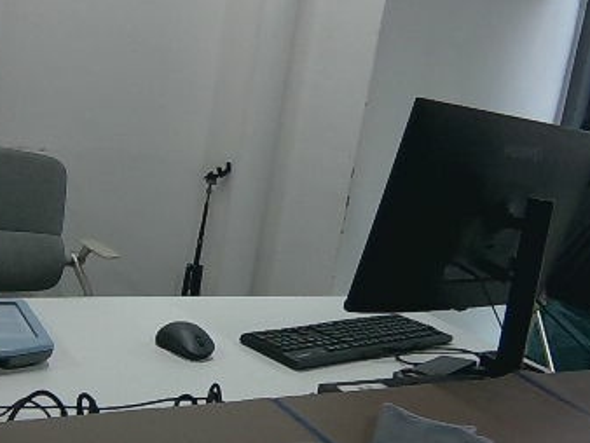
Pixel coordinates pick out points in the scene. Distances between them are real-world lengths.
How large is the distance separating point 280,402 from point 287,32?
80.75 inches

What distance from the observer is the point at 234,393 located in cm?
114.8

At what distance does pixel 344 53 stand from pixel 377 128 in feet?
0.856

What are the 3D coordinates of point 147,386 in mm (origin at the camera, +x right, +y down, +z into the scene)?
(-205, 230, 1118)

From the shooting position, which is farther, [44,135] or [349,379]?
[44,135]

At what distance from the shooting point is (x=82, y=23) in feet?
8.669

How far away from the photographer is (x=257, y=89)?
9.119ft

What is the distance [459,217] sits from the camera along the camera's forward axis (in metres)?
1.232

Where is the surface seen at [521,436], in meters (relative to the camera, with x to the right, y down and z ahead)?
(0.246, 0.236, 0.896)

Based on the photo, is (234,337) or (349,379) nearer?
(349,379)

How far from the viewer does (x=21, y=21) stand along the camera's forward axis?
253.0 cm

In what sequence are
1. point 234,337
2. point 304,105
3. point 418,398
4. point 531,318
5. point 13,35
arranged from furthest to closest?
1. point 304,105
2. point 13,35
3. point 234,337
4. point 531,318
5. point 418,398

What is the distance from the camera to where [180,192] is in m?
2.986

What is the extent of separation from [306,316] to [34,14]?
1521 millimetres

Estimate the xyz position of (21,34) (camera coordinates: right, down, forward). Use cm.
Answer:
(-86.2, -59.3, 253.7)

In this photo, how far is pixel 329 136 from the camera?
263.0cm

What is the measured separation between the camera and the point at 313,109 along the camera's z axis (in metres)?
2.692

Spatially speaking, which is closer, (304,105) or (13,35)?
(13,35)

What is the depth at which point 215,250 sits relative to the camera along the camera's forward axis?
3060 millimetres

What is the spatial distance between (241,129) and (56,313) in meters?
1.629

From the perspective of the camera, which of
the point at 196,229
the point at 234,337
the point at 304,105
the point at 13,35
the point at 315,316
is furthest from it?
the point at 196,229

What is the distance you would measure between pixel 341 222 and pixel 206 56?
0.833 m

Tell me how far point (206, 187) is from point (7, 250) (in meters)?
0.855
